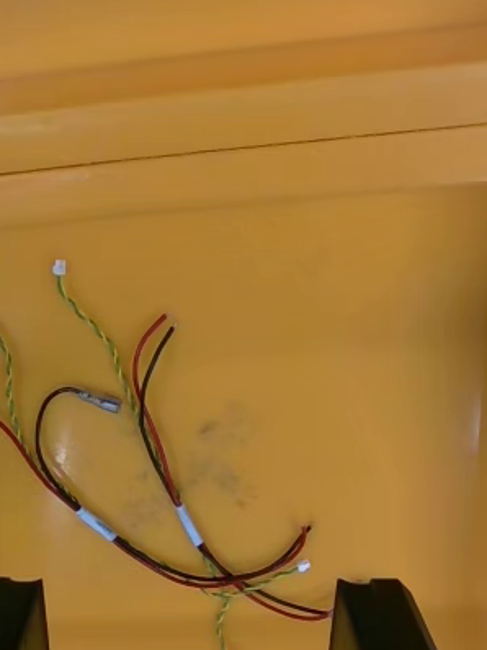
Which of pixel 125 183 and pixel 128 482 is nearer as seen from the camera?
pixel 125 183

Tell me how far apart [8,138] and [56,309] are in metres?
0.101

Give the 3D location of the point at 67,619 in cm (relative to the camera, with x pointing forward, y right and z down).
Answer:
(33.1, -9.0, 15.0)

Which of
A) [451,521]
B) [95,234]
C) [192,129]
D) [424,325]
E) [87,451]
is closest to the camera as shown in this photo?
[192,129]

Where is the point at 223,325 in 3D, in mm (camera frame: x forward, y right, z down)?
(257, -8, 0)

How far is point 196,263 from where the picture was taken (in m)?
0.245

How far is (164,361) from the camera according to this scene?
263 millimetres

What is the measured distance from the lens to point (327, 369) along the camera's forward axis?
267mm

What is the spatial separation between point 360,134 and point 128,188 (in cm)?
6.1

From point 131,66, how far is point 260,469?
17.5 cm

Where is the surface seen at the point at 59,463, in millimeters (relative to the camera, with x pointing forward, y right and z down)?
(285, -82, 61)

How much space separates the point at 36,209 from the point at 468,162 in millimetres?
113

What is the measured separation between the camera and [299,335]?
260 millimetres

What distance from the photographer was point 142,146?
0.532 ft

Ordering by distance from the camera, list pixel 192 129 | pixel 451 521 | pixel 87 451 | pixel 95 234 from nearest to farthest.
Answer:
pixel 192 129, pixel 95 234, pixel 87 451, pixel 451 521

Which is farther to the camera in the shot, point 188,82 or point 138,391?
point 138,391

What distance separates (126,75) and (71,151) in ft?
0.173

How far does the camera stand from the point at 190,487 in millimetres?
292

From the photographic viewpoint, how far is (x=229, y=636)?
1.100ft

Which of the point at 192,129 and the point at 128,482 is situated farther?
the point at 128,482

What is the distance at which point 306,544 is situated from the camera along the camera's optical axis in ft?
1.011

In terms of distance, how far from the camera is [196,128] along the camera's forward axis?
0.526 feet

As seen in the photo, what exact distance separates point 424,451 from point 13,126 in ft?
0.701
